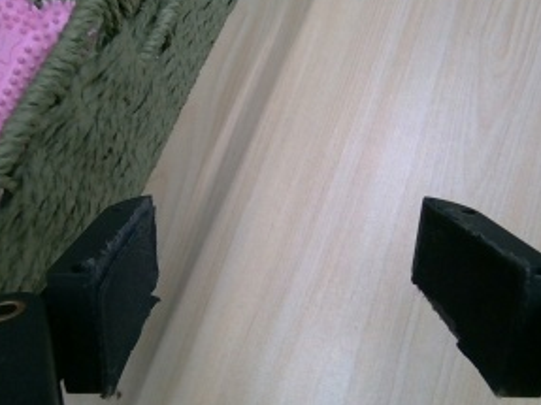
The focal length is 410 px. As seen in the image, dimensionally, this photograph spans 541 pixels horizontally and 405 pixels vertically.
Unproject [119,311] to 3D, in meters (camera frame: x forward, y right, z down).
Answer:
(0.077, -0.029, 0.021)

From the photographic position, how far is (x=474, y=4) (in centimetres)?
27.0

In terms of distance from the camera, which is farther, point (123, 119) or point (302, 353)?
point (302, 353)

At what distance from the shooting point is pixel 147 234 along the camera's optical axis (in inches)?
3.71

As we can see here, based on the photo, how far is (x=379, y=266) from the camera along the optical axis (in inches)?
8.94

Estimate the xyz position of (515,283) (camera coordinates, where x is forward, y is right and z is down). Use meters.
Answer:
(0.072, 0.042, 0.014)

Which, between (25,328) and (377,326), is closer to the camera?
(25,328)

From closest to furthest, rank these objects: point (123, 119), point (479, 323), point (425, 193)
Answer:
point (479, 323) → point (123, 119) → point (425, 193)

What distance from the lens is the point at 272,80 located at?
0.784 ft

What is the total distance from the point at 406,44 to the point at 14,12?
219 mm

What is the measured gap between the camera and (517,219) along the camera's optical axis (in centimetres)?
24.4

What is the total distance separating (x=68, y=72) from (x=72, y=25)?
0.49 inches

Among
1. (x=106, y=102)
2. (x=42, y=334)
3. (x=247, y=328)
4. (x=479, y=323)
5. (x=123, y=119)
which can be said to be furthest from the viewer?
(x=247, y=328)

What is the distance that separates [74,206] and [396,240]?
16.7cm

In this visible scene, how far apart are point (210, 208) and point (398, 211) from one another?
0.106 metres

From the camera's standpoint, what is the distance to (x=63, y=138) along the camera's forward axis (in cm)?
11.6

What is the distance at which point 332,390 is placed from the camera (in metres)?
0.211

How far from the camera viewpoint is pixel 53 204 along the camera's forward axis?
12.5 cm

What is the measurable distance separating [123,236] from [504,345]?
0.074 metres

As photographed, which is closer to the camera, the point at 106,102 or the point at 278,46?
the point at 106,102

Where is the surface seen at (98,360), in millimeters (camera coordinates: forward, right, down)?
(70, -30, 28)

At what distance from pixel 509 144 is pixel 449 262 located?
200mm

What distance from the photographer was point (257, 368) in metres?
0.208
